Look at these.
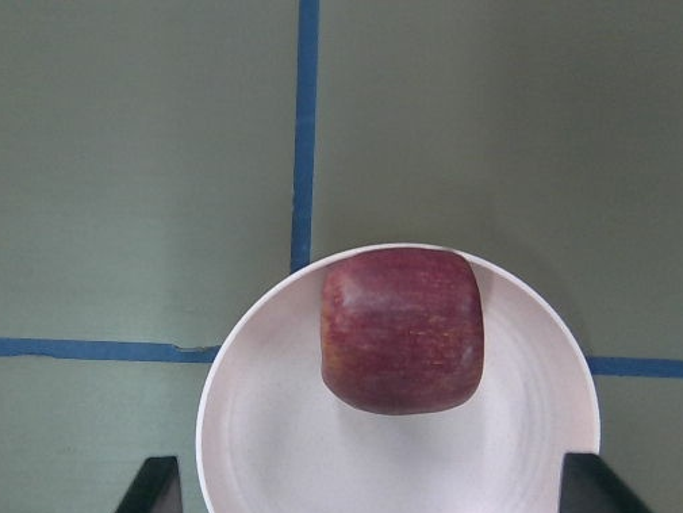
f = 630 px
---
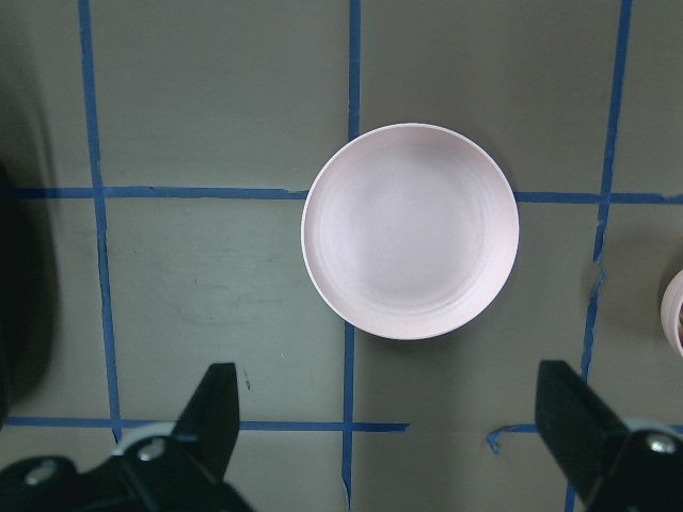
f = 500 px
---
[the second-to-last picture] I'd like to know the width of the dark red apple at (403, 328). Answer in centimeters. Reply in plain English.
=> The dark red apple at (403, 328) is approximately 6.4 cm in width.
